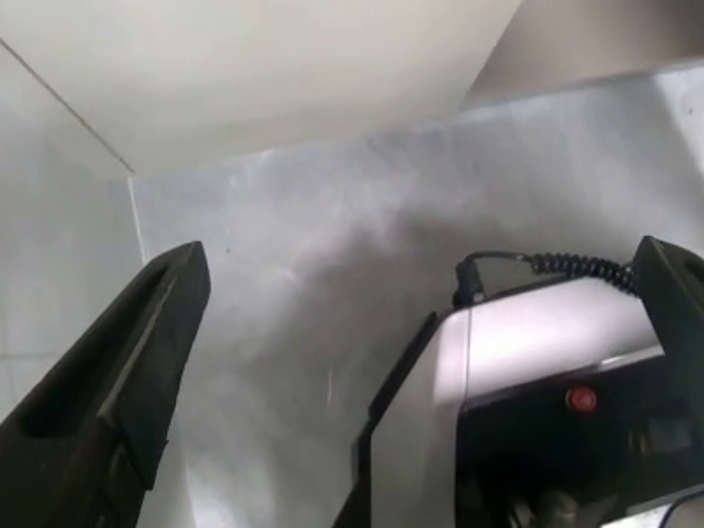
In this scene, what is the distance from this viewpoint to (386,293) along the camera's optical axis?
0.817 m

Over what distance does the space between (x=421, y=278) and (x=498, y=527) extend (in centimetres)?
36.6

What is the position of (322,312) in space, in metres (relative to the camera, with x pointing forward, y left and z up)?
(0.806, 0.041, -0.069)

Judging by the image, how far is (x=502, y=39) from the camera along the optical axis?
0.734 metres

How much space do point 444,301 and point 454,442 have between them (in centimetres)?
29.4

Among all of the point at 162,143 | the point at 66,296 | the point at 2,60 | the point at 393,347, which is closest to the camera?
the point at 2,60

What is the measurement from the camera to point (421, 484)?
54.5 cm

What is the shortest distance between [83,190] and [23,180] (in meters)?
0.131

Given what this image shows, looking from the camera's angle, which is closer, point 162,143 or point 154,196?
point 162,143

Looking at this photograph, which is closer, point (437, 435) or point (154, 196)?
point (437, 435)

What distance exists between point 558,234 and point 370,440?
1.513 ft

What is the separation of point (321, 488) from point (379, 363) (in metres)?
0.186

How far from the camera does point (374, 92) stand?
24.63 inches

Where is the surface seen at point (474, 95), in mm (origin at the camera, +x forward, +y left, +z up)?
(713, -150, 207)

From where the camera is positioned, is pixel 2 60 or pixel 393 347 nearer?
pixel 2 60

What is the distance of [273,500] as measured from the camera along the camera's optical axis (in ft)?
2.508

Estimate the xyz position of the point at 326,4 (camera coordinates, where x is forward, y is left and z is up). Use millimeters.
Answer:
(450, 20, 199)

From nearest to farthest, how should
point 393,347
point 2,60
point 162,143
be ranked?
point 2,60
point 162,143
point 393,347

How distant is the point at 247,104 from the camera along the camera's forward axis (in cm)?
57.8

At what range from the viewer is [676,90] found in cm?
89.9

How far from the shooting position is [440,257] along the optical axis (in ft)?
2.724

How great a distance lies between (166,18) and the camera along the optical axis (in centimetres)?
42.0

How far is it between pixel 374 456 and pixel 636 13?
672 mm
